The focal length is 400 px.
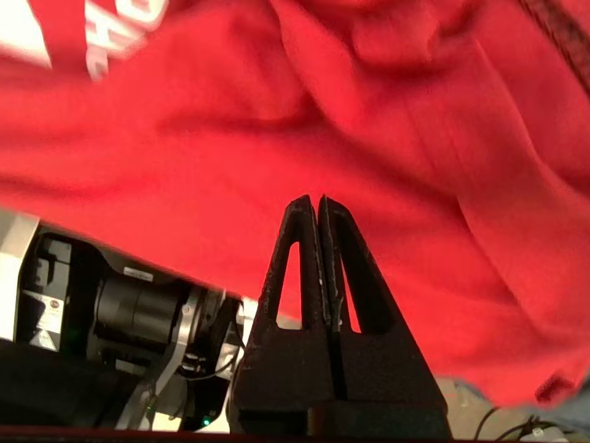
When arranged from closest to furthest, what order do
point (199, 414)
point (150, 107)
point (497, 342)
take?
1. point (150, 107)
2. point (497, 342)
3. point (199, 414)

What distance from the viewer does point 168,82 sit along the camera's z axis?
125 mm

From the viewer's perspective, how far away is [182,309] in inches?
23.80

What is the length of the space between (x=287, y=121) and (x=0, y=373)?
1.169 feet

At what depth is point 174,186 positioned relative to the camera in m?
0.151

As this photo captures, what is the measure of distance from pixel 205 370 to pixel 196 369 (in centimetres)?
1.5

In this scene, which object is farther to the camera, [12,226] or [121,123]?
[12,226]

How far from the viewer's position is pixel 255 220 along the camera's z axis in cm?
15.4

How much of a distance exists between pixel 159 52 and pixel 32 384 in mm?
336

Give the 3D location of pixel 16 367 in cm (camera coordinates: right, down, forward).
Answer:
(-24.5, 12.8, 33.5)

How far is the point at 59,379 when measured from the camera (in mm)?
337

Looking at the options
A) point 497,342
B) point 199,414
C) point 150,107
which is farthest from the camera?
point 199,414

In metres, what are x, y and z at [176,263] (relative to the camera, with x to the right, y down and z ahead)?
(-0.054, 0.019, 0.178)

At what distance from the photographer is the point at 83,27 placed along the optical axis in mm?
133

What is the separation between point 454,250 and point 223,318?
563 mm

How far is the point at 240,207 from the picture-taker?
0.499ft

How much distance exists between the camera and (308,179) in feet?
0.465

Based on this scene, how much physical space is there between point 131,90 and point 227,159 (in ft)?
0.126

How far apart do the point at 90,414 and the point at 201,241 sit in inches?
10.21

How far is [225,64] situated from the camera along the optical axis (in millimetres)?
122

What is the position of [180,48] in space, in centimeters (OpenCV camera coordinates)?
(-3.5, -5.3, 12.0)

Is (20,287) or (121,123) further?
(20,287)

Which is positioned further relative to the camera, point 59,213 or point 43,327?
point 43,327
